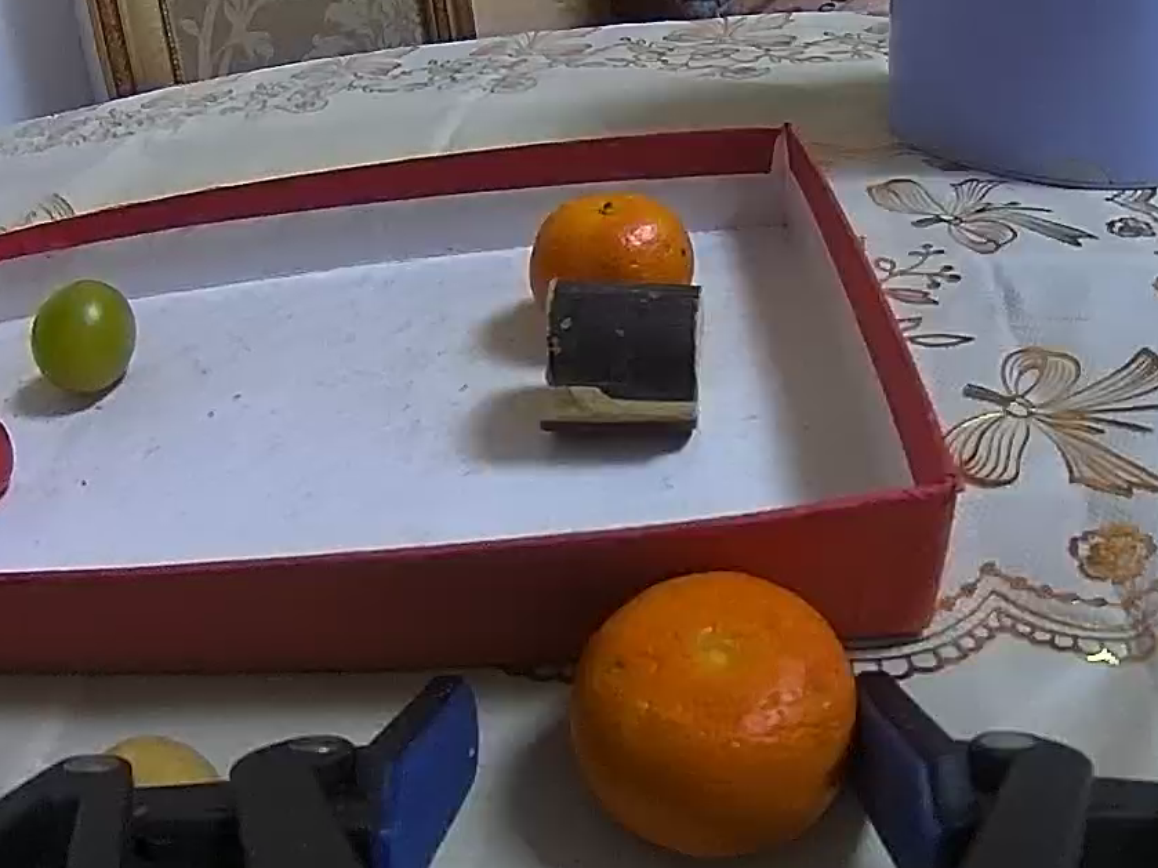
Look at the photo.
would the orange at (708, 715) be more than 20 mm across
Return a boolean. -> true
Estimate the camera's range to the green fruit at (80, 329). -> approximately 267 mm
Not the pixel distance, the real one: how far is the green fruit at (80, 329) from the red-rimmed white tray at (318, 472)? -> approximately 102 mm
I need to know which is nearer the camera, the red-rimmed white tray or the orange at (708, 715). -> the orange
